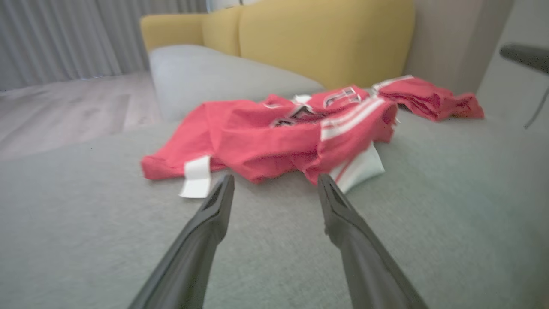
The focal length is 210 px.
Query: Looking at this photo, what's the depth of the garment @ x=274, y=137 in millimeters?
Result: 202 mm
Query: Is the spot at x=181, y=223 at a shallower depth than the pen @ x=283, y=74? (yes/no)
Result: Not in this picture
